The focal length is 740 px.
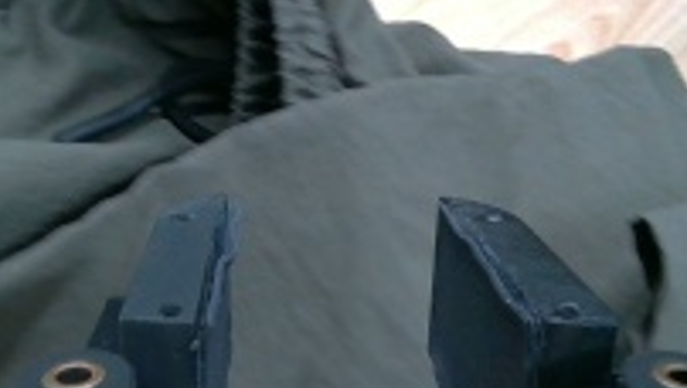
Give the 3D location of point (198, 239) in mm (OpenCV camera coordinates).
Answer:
(-18, 6, 88)

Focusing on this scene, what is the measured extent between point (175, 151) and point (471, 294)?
0.496ft

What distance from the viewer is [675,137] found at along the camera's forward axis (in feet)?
0.933

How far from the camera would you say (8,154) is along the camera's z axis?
0.611ft

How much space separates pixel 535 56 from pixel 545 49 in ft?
0.065

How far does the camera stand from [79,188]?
192mm

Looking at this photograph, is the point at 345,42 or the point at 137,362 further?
the point at 345,42

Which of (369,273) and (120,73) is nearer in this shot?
(369,273)

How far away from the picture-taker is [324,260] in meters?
0.193

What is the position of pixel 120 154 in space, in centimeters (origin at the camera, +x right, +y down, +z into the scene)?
(-6.4, -1.1, 20.6)

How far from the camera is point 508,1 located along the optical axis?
1.135 feet

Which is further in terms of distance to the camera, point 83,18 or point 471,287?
point 83,18

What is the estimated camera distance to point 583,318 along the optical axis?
0.076 m

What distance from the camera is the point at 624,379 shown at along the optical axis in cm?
7.2

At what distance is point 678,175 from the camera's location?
0.272 metres

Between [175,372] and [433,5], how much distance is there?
27.9cm

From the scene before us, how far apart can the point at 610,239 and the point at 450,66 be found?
0.086m

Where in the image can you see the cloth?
(59, 182)
